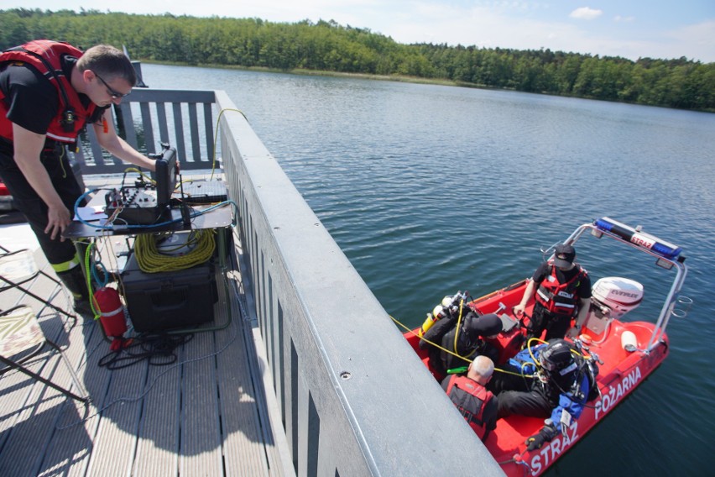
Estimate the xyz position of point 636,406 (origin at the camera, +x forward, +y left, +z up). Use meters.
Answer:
(5.46, -4.05, -2.43)

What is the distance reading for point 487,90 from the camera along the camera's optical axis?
72.2 m

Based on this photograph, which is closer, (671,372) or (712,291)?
(671,372)

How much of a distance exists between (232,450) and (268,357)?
0.47 metres

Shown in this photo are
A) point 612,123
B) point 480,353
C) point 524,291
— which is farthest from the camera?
point 612,123

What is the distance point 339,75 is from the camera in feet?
236

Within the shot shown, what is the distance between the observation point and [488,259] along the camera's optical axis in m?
9.07

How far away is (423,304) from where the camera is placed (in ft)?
23.4

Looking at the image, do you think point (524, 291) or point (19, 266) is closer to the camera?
point (19, 266)

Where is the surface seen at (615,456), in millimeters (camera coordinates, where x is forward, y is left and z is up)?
(4691, -3223, -2720)

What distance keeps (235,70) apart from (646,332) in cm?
7090

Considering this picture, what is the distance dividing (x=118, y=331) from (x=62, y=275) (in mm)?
617

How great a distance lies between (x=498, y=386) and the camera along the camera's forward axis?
13.1 ft

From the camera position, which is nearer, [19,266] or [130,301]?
[130,301]

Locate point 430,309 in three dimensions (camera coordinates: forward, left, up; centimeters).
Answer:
(697, -135, -132)

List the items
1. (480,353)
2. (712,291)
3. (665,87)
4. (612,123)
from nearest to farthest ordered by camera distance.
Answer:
(480,353) < (712,291) < (612,123) < (665,87)

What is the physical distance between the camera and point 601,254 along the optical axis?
397 inches

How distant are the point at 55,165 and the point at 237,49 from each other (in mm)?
83901

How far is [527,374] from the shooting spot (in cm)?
397

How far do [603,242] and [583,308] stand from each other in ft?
22.7

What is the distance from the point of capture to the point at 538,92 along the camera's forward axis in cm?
7925

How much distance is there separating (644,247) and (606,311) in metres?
1.42

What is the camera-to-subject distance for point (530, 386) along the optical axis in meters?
3.99
